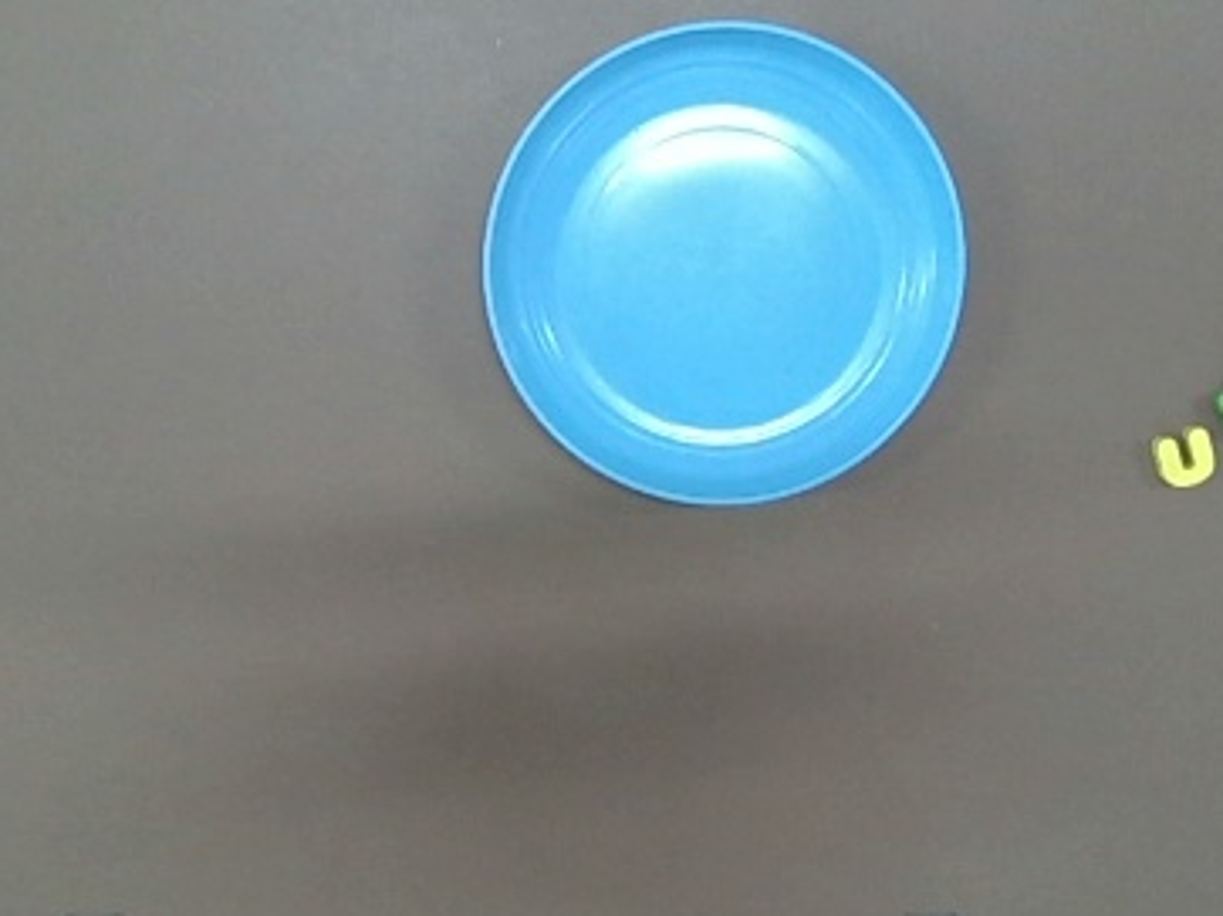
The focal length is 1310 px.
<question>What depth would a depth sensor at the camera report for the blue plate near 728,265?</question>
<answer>555 millimeters</answer>
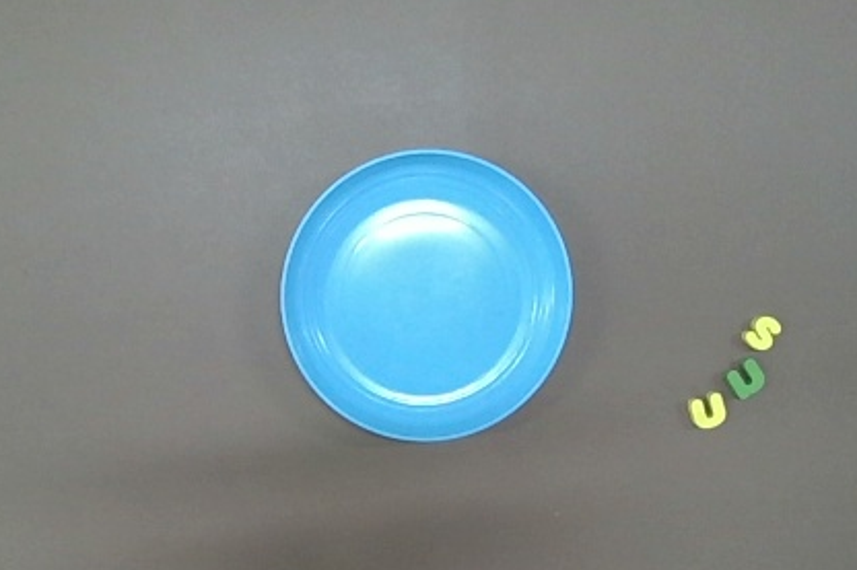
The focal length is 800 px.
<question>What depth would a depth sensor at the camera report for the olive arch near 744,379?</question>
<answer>575 millimeters</answer>
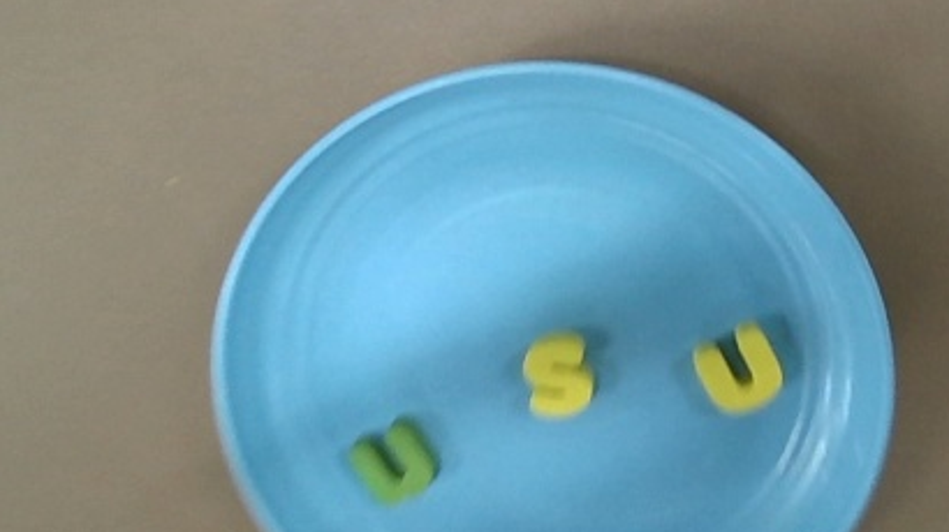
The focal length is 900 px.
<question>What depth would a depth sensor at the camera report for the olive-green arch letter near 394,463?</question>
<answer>290 millimeters</answer>
